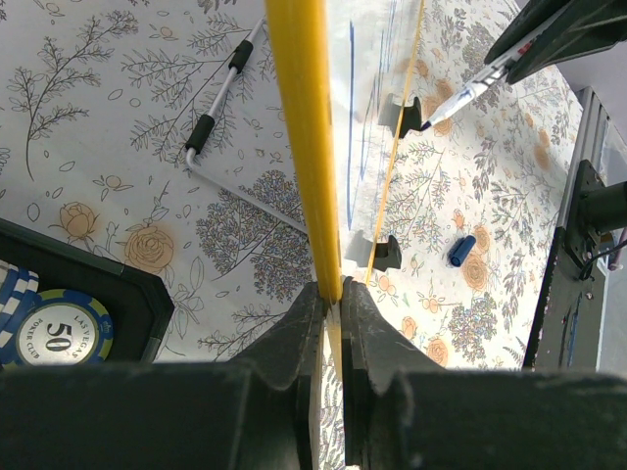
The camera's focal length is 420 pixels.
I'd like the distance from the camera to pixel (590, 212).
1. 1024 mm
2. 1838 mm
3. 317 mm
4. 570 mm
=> 4
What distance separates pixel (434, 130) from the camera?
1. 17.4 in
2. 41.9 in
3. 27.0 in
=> 1
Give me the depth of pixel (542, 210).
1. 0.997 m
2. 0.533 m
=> 2
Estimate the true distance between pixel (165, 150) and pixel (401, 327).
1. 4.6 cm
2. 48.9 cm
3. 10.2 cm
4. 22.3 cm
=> 4
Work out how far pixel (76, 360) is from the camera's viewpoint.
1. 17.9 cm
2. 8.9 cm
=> 1
